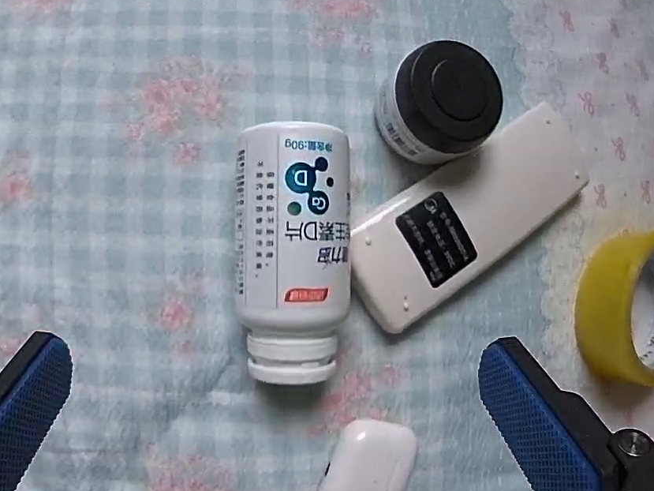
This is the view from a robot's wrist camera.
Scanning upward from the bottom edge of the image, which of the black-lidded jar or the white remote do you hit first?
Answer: the white remote
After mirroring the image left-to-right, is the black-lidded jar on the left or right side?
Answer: left
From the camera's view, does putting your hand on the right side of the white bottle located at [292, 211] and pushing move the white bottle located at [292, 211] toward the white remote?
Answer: no
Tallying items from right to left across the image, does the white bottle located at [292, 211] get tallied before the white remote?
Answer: no
